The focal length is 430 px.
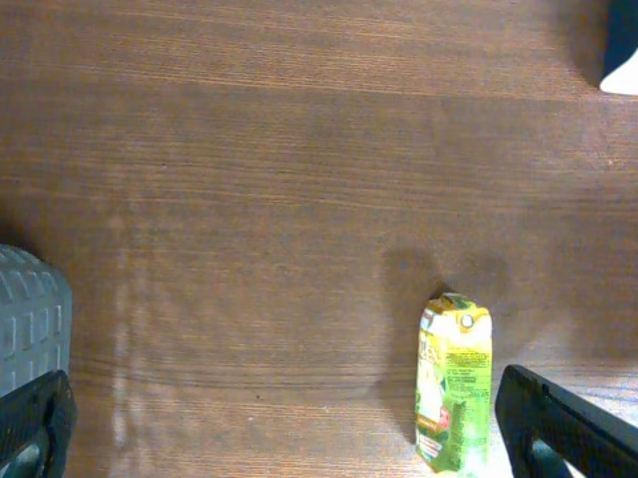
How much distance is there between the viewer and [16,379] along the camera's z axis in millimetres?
269

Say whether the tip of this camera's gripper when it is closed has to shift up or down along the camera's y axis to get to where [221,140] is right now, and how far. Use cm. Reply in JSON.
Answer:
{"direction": "up", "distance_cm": 12.3}

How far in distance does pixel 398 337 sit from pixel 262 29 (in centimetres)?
30.5

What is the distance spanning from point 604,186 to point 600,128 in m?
0.05

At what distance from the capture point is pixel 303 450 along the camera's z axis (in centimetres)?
38.1

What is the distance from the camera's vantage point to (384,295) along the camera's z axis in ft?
1.28

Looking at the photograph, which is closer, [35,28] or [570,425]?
[570,425]

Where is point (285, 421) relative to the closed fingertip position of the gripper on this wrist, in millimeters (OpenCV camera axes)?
(-23, 128, 286)

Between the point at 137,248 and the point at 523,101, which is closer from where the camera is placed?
the point at 137,248

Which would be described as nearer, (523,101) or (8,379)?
(8,379)

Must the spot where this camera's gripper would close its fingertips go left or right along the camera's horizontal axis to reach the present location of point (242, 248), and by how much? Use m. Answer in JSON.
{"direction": "left", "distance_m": 0.061}

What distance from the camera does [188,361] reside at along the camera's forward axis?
37.6 cm

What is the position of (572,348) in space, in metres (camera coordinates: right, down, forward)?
(0.227, 0.099, 0.402)

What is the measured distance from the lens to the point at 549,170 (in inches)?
15.97

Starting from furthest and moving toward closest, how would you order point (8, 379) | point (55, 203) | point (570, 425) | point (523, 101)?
1. point (523, 101)
2. point (55, 203)
3. point (8, 379)
4. point (570, 425)

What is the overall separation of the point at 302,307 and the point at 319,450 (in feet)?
0.42

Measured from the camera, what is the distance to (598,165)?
1.343ft

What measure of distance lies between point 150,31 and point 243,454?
1.284 feet

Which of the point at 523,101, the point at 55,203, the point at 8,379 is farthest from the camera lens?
the point at 523,101

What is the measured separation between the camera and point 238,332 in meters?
0.38

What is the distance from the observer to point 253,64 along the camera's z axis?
1.273 ft

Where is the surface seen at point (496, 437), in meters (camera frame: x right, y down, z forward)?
(0.159, 0.179, 0.396)

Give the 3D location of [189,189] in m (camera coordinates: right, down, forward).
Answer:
(-0.117, -0.045, 0.380)

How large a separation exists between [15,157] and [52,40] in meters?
0.11

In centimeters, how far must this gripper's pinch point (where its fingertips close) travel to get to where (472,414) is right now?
28.5

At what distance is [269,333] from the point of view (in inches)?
15.04

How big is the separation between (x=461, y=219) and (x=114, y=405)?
352mm
